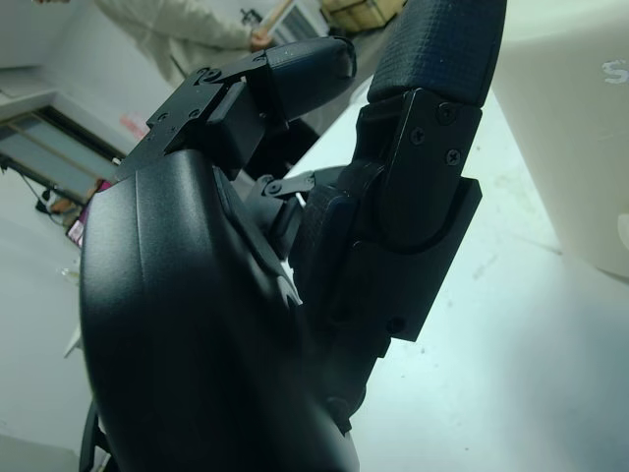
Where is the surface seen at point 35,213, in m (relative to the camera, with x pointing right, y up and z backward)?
(-2.685, 0.145, -2.854)

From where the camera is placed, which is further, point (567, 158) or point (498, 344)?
point (498, 344)

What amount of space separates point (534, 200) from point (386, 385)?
6.88 inches

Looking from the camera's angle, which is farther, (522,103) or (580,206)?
(580,206)

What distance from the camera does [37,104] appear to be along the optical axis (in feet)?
12.28

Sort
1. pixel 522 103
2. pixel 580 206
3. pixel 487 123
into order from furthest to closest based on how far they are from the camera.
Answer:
pixel 487 123, pixel 580 206, pixel 522 103

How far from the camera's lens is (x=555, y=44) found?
3.23 inches

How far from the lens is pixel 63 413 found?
200.8 cm

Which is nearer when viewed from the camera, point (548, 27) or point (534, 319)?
point (548, 27)

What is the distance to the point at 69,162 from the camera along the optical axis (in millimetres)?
3678

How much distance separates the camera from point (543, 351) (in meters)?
0.17

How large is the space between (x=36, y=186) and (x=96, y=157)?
1.07 meters

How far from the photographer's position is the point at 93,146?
4.08 metres

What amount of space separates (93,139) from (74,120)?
1.167 feet

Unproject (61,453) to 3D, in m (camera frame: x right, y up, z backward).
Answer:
(-1.591, -1.460, -1.818)

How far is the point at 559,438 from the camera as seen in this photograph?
14.3 centimetres

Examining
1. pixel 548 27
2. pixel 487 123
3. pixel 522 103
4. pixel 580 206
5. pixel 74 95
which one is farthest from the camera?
pixel 74 95

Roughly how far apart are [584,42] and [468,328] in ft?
0.57

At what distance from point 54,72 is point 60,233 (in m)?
2.50

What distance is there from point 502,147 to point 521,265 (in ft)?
0.37

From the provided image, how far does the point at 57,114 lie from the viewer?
395.5cm

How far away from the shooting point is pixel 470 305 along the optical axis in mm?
205

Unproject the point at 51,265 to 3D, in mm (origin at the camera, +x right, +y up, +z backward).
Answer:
(-2315, -340, -2621)
